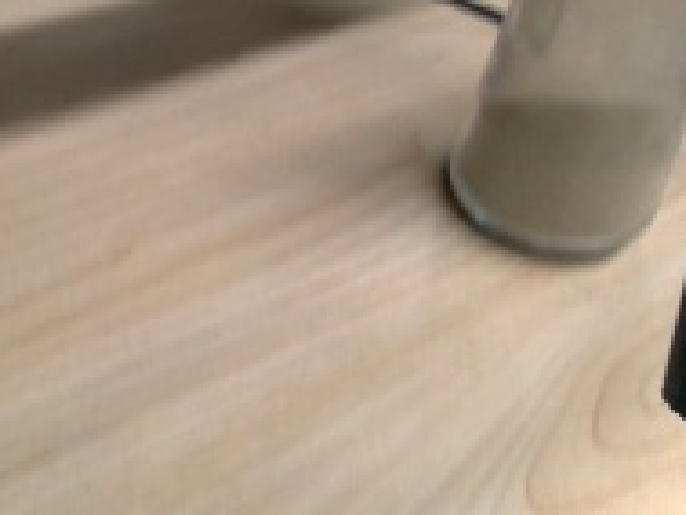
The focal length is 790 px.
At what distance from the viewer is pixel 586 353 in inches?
6.37

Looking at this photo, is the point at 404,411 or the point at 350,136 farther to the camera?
the point at 350,136

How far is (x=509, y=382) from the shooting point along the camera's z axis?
0.152 meters

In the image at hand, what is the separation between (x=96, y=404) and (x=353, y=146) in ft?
0.349

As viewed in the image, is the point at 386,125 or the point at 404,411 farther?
the point at 386,125

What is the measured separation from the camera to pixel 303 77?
23.7 centimetres

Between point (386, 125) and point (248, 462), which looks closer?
point (248, 462)

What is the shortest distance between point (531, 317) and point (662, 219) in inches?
2.33

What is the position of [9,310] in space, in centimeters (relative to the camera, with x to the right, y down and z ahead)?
(-6.2, 1.0, 13.9)

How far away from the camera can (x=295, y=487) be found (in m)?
0.124

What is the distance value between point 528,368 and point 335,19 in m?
0.165

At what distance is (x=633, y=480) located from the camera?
0.140 metres

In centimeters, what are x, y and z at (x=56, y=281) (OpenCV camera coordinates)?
(-5.6, 0.5, 14.8)

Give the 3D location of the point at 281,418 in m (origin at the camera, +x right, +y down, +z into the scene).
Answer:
(-0.011, 0.027, 0.134)

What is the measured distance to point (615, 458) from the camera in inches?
5.62

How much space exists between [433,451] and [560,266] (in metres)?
0.065

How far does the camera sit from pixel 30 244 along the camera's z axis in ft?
0.508

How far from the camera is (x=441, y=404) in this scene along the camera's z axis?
0.144 metres

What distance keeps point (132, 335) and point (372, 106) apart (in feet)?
0.377

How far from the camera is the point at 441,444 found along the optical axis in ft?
0.449
